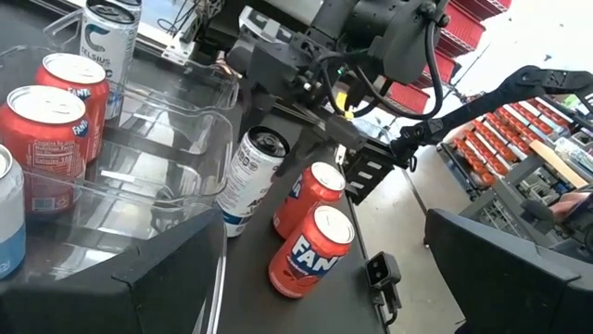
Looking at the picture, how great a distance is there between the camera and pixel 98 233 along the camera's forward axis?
1.092ft

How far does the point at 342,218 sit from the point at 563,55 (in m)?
4.378

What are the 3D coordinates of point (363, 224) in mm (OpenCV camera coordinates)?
(461, 385, 2144)

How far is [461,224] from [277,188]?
1.528ft

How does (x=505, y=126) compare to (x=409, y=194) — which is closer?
(x=409, y=194)

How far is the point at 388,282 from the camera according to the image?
465 millimetres

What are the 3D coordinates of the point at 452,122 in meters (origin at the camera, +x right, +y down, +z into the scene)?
(0.408, -0.125, 0.794)

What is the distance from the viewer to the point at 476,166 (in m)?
4.181

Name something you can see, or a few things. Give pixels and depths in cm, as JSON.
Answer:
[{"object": "white-and-black soda can", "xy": [247, 176], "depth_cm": 35.3}]

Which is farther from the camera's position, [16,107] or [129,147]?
[129,147]

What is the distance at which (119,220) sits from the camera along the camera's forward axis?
1.166 ft

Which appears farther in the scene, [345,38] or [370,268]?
[370,268]

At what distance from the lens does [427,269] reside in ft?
6.934

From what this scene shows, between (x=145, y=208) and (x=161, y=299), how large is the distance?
10.45 inches

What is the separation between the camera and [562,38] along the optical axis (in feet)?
10.801

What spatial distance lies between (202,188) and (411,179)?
309.0cm

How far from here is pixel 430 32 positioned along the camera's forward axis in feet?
0.845

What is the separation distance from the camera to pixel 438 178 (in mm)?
3666
